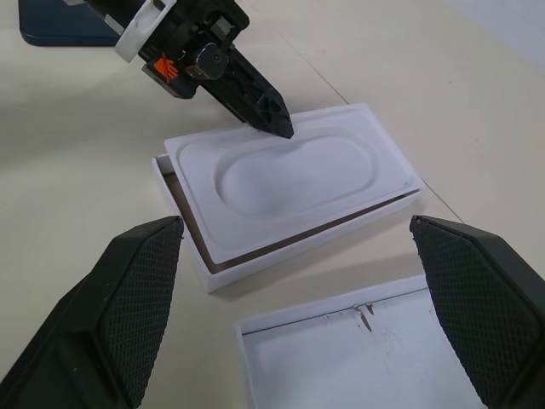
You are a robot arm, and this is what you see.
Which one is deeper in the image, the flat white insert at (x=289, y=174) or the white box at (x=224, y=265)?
flat white insert
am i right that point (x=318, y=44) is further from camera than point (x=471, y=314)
Yes
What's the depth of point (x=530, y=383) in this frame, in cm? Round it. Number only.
6
